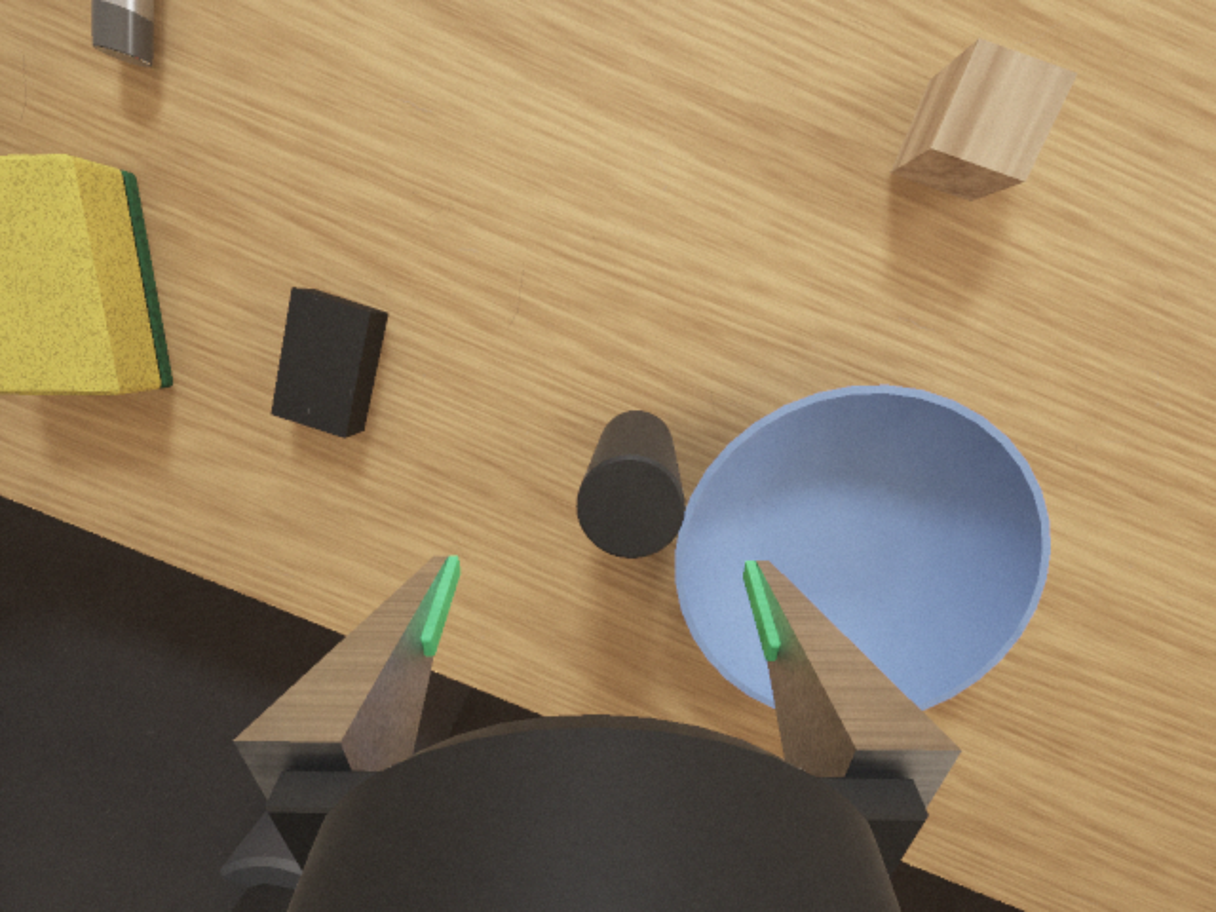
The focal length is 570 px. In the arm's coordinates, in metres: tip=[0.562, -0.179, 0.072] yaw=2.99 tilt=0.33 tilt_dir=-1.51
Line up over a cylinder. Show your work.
Cylinder: at (631, 489)
Going straight down, the gripper lands at: (610, 519)
Offset right in the picture ≈ 0.006 m
Offset up in the picture ≈ 0.010 m
Picture right, in the arm's axes = (cos(yaw), sin(yaw)) = (cos(2.99), sin(2.99)) = (-0.989, 0.151)
Picture up, in the arm's axes = (-sin(yaw), cos(yaw)) = (-0.151, -0.989)
Move = offset right × picture right + offset up × picture up = 0.006 × (-0.989, 0.151) + 0.010 × (-0.151, -0.989) = (-0.007, -0.009) m
Goal = tip + move = (0.562, -0.179) + (-0.007, -0.009) = (0.555, -0.188) m
Length of the move = √((-0.007)² + (-0.009)²) = 0.011 m
Lined up already (within 0.02 m)? 0.011 < 0.02, so yes
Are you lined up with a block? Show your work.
Block: at (327, 361)
Going straight down, the gripper lands at: (610, 519)
Offset right in the picture ≈ -0.123 m
Offset up in the picture ≈ 0.039 m
Picture right, in the arm's axes = (cos(yaw), sin(yaw)) = (cos(2.99), sin(2.99)) = (-0.989, 0.151)
Picture up, in the arm's axes = (-sin(yaw), cos(yaw)) = (-0.151, -0.989)
Move = offset right × picture right + offset up × picture up = -0.123 × (-0.989, 0.151) + 0.039 × (-0.151, -0.989) = (0.116, -0.057) m
Goal = tip + move = (0.562, -0.179) + (0.116, -0.057) = (0.678, -0.236) m
Length of the move = √(0.116² + (-0.057)²) = 0.129 m
Lined up (within 0.02 m)? 0.129 ≥ 0.02, so no
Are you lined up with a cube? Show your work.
Cube: at (983, 122)
Going straight down, the gripper lands at: (610, 519)
Offset right in the picture ≈ 0.116 m
Offset up in the picture ≈ 0.124 m
Picture right, in the arm's axes = (cos(yaw), sin(yaw)) = (cos(2.99), sin(2.99)) = (-0.989, 0.151)
Picture up, in the arm's axes = (-sin(yaw), cos(yaw)) = (-0.151, -0.989)
Move = offset right × picture right + offset up × picture up = 0.116 × (-0.989, 0.151) + 0.124 × (-0.151, -0.989) = (-0.133, -0.105) m
Goal = tip + move = (0.562, -0.179) + (-0.133, -0.105) = (0.429, -0.284) m
Length of the move = √((-0.133)² + (-0.105)²) = 0.169 m
Lined up (within 0.02 m)? 0.169 ≥ 0.02, so no
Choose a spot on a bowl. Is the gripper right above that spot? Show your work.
Bowl: at (871, 536)
Going straight down, the gripper lands at: (610, 519)
Offset right in the picture ≈ 0.110 m
Offset up in the picture ≈ -0.033 m
Picture right, in the arm's axes = (cos(yaw), sin(yaw)) = (cos(2.99), sin(2.99)) = (-0.989, 0.151)
Picture up, in the arm's axes = (-sin(yaw), cos(yaw)) = (-0.151, -0.989)
Move = offset right × picture right + offset up × picture up = 0.110 × (-0.989, 0.151) + (-0.033) × (-0.151, -0.989) = (-0.104, 0.049) m
Goal = tip + move = (0.562, -0.179) + (-0.104, 0.049) = (0.458, -0.130) m
Length of the move = √((-0.104)² + 0.049²) = 0.115 m
Lined up (within 0.02 m)? 0.115 ≥ 0.02, so no
